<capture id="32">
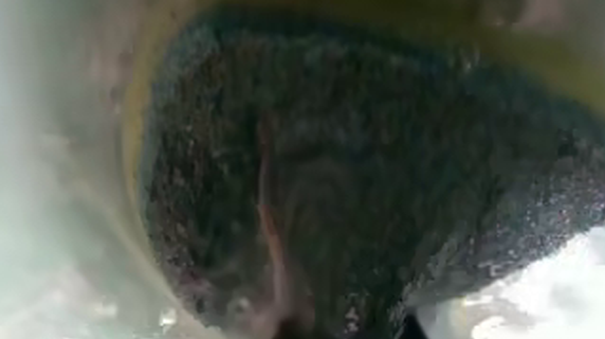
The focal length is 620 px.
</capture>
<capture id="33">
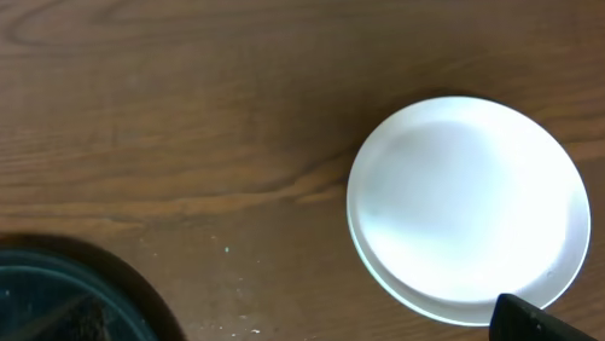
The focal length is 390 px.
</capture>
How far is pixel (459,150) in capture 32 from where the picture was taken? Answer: About 7.6 cm
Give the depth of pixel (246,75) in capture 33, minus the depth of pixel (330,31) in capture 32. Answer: 32.7 cm
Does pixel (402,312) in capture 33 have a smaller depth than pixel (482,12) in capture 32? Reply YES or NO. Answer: NO
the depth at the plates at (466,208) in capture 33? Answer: About 33.8 cm
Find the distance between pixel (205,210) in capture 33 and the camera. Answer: About 35.2 cm
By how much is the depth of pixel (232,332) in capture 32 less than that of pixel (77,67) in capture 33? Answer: 32.0 cm
